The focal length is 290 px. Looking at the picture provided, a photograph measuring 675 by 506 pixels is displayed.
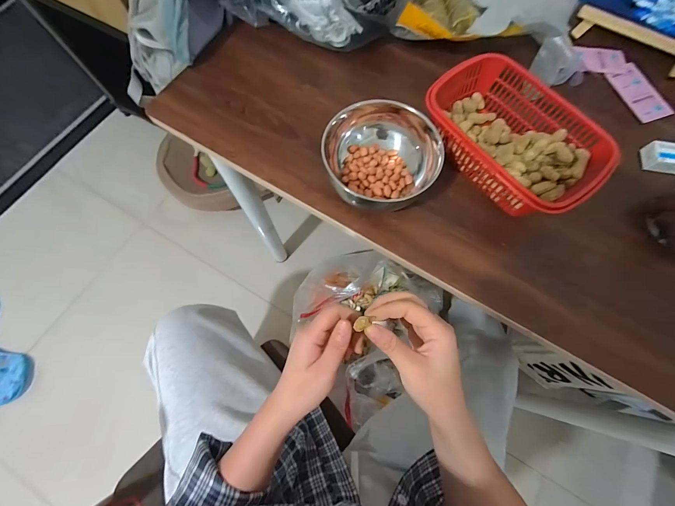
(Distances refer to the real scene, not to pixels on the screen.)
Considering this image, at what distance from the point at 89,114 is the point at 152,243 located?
0.569 metres

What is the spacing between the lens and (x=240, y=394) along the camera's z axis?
462mm

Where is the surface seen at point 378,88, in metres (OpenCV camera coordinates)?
(0.061, -0.241, 0.425)

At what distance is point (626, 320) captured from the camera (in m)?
0.322

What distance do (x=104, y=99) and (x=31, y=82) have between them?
0.500 meters

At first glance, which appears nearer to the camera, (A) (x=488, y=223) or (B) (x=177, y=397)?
(A) (x=488, y=223)

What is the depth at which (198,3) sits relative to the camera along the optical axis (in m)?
0.442

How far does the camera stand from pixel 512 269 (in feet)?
1.095

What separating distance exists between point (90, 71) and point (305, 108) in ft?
3.783

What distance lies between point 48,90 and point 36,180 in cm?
63.0

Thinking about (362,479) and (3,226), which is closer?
(362,479)

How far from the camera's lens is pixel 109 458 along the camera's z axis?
105.0cm

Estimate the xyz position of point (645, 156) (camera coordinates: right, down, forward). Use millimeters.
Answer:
(396, -125, 374)

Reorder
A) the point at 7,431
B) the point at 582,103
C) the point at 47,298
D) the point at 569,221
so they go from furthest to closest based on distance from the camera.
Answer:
the point at 47,298
the point at 7,431
the point at 582,103
the point at 569,221

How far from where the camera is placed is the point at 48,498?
0.946m

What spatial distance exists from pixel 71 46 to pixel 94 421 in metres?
1.300

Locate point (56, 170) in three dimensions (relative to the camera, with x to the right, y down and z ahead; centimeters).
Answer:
(-108.6, -31.8, 112.2)

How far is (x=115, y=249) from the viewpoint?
1.134 meters

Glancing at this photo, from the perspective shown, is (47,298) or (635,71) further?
(47,298)

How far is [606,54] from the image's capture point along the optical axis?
1.406 feet

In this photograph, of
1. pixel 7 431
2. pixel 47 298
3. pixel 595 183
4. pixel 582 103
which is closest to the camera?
pixel 595 183

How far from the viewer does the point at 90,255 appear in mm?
1110

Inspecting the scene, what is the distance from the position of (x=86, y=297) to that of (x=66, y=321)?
9.8cm
